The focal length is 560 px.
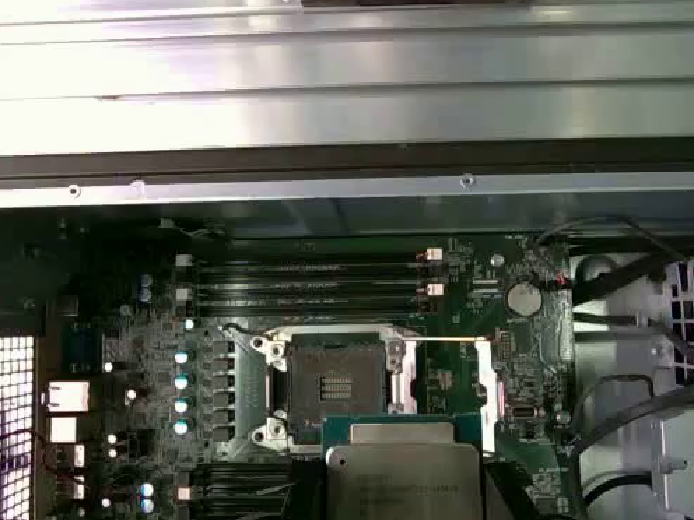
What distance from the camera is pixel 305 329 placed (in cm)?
33.5

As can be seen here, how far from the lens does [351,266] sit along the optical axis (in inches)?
13.26

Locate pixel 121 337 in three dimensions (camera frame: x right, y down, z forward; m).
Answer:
(-0.138, 0.048, 0.343)

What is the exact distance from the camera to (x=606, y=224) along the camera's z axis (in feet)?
1.03

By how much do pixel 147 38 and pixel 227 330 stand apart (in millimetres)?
214

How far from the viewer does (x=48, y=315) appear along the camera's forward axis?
317mm

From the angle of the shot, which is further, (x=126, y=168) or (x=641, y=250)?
(x=641, y=250)

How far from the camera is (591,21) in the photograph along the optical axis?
36.9cm

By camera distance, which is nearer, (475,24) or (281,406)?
(281,406)

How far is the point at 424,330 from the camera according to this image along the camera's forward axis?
1.089 ft

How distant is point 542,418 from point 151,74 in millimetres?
341

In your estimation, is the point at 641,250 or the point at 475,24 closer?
the point at 641,250

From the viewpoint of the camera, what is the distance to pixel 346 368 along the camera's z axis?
1.083 feet

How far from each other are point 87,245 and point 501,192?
23.1 cm

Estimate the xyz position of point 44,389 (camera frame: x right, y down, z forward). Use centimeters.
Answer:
(-16.9, 7.2, 31.3)

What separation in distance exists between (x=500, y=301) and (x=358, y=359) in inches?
3.63

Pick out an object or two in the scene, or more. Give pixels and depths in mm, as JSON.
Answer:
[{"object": "cpu cover", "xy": [486, 394], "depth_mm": 324}]

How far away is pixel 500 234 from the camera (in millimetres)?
335
